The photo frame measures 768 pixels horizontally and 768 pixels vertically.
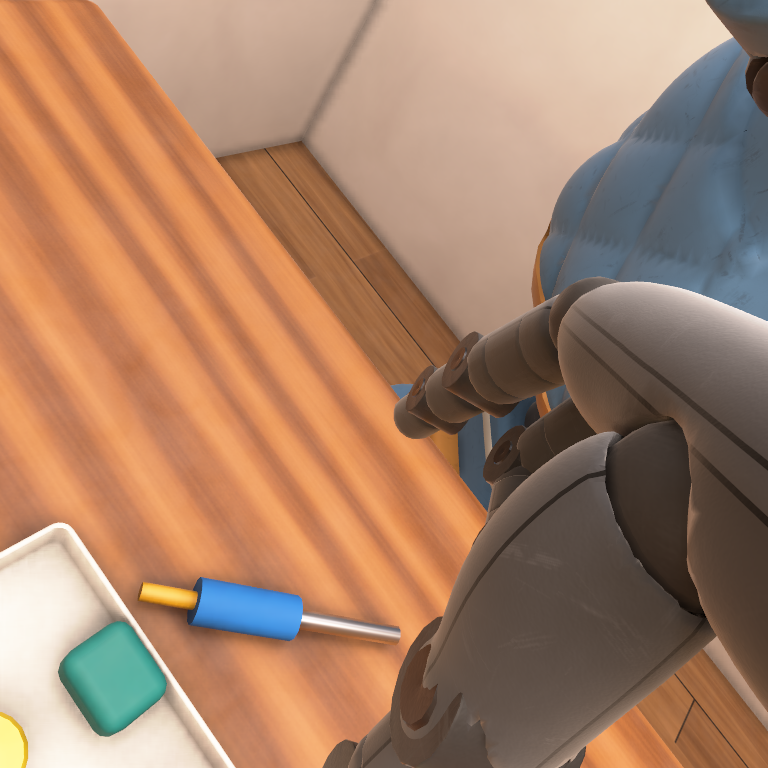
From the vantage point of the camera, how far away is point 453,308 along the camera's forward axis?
1793 millimetres

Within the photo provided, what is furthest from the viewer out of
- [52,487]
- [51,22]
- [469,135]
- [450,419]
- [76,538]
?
[469,135]

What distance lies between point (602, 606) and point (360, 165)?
1831 mm

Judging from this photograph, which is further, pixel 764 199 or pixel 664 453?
pixel 764 199

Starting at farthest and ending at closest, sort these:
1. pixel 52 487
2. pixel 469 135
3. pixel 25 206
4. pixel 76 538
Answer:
1. pixel 469 135
2. pixel 25 206
3. pixel 52 487
4. pixel 76 538

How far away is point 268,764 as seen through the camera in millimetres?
364

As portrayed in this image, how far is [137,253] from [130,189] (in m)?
0.06

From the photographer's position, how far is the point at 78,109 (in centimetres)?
52.2

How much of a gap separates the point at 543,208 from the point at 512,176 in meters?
0.10

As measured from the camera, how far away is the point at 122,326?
0.45 metres

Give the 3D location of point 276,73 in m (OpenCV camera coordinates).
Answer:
(-0.252, -0.727, 1.567)

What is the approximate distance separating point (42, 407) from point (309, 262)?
1326mm

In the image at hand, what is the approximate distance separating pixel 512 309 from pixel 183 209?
1.25 m

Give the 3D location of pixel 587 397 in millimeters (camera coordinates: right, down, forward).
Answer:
(33, 2, 109)

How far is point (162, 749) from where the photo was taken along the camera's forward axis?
1.118 feet

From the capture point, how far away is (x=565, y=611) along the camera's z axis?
83mm

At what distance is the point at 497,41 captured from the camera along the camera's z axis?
4.705 ft

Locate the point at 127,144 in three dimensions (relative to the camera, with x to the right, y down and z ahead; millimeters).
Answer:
(-203, -190, 530)

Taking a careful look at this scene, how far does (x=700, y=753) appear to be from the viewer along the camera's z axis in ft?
5.05

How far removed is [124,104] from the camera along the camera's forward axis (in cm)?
54.9

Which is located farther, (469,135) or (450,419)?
(469,135)

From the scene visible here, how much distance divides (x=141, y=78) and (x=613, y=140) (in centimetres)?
106.3

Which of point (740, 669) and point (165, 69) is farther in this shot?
point (165, 69)
